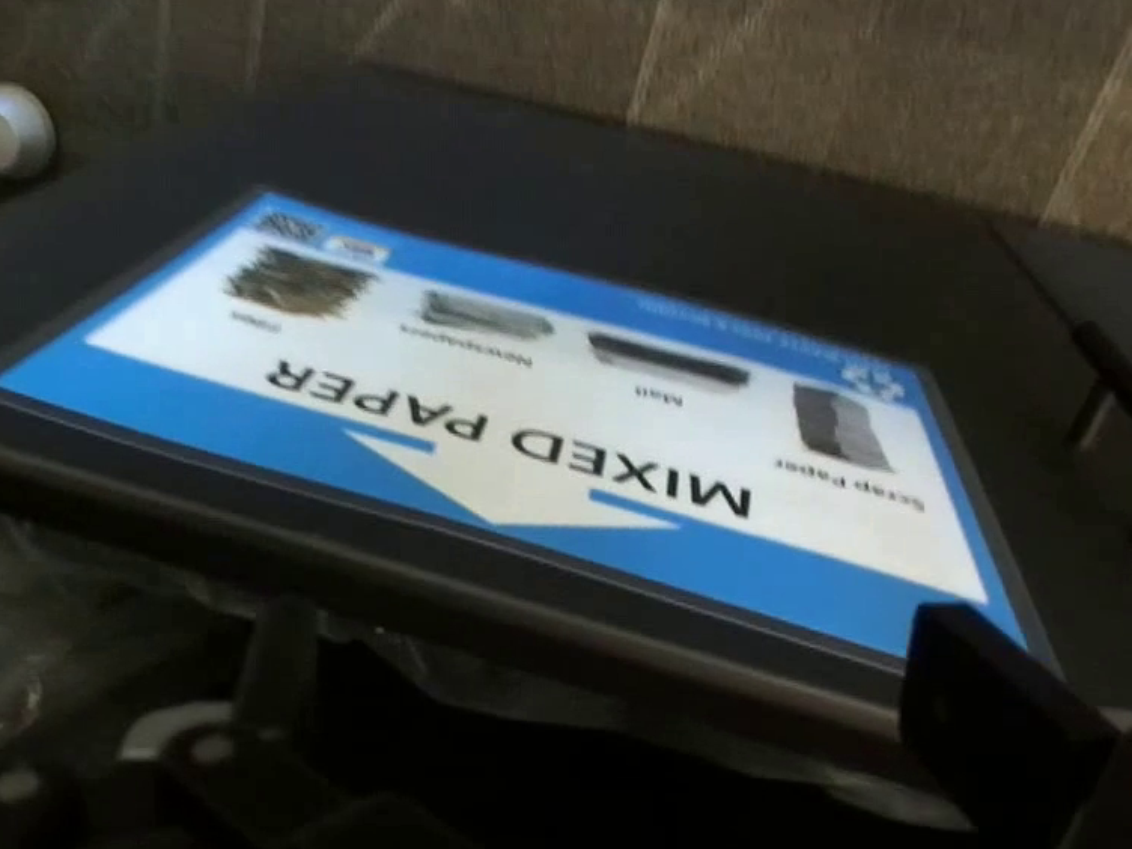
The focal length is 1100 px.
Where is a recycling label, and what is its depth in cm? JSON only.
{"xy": [637, 434], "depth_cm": 34.7}
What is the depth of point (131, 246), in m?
0.404
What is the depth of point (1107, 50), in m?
0.743
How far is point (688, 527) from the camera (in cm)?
30.4
